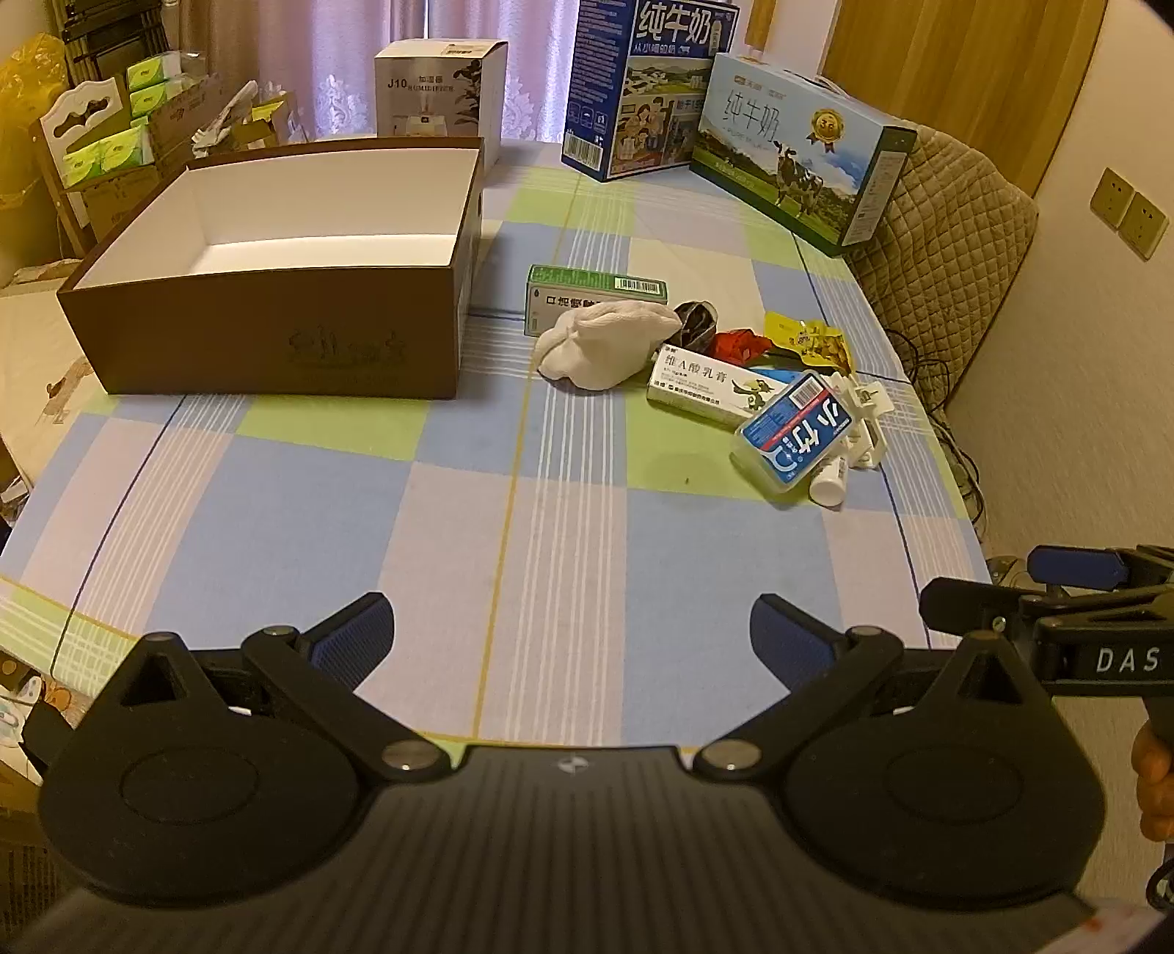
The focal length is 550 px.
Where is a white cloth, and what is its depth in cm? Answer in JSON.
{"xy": [602, 344], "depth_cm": 38.1}
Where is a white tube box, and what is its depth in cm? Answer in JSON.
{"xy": [698, 386], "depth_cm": 39.1}
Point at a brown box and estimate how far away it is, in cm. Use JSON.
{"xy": [279, 344], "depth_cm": 33.4}
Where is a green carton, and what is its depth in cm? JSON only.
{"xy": [594, 285], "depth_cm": 41.7}
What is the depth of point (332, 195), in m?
0.470
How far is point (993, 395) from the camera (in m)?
0.805
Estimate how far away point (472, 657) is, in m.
0.276
